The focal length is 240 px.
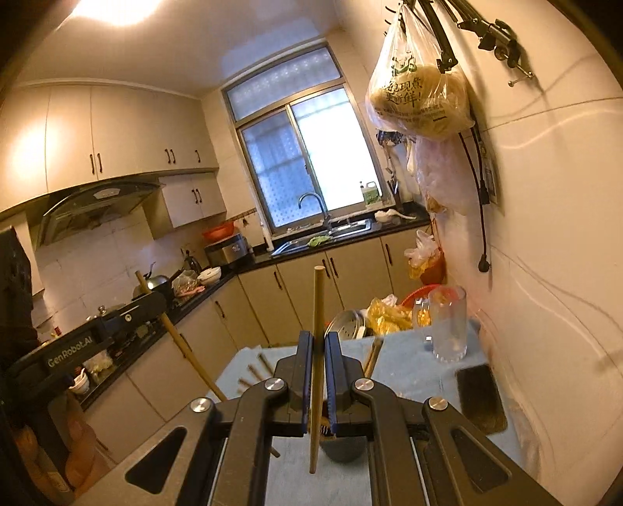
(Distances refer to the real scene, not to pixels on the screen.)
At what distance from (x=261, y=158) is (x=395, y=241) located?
1.52m

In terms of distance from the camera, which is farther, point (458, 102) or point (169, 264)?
point (169, 264)

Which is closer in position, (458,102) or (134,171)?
(458,102)

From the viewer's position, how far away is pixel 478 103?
31.0 cm

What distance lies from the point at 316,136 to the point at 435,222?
52.52 inches

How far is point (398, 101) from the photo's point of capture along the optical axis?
37.6 cm

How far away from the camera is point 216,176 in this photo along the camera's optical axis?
81.59 inches

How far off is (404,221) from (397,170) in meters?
0.49

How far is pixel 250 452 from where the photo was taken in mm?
48

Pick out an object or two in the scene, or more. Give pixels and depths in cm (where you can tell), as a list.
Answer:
- glass mug (448, 329)
- dark phone (479, 393): 31.5 cm

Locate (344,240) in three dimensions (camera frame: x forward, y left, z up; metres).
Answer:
(1.486, -0.181, 0.217)

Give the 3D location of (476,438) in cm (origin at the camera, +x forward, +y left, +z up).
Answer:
(4.5, -4.6, -4.7)

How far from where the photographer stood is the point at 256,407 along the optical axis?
0.07m

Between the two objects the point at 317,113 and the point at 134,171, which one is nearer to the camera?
the point at 134,171

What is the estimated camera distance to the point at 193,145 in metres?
1.69

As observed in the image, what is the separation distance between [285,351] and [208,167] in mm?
1919

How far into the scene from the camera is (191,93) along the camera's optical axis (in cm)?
159.3

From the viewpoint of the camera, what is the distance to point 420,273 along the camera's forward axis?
1.21 m
